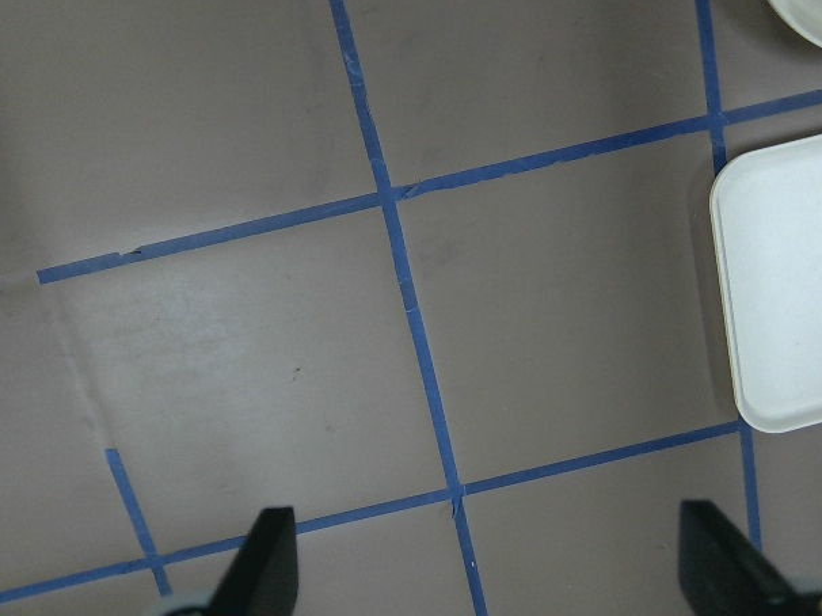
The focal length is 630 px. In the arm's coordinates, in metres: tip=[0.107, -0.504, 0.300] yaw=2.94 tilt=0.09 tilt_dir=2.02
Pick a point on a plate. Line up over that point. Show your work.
Plate: at (791, 201)
Where the gripper would land: (430, 293)
Error right in the picture ≈ 0.264 m
Error up in the picture ≈ 0.061 m
Picture right, in the arm's axes = (cos(yaw), sin(yaw)) = (cos(2.94), sin(2.94)) = (-0.980, 0.200)
Picture up, in the arm's axes = (-sin(yaw), cos(yaw)) = (-0.200, -0.980)
Move = error right × picture right + error up × picture up = 0.264 × (-0.980, 0.200) + 0.061 × (-0.200, -0.980) = (-0.271, -0.007) m
Goal = tip + move = (0.107, -0.504) + (-0.271, -0.007) = (-0.164, -0.511) m
Distance to move = √((-0.271)² + (-0.007)²) = 0.271 m
Already lined up (within 0.02 m)? 0.271 ≥ 0.02, so no
